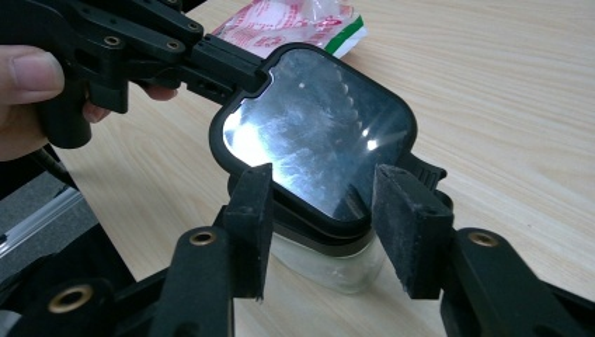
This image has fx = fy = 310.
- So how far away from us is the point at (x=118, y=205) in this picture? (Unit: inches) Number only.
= 10.4
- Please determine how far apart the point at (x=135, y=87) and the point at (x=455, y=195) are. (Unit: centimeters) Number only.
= 36.9
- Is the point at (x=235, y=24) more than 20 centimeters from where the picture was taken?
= Yes.
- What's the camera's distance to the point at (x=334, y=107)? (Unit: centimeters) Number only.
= 14.0
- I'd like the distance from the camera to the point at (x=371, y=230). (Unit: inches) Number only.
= 4.9
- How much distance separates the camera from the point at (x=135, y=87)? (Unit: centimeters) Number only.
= 37.4
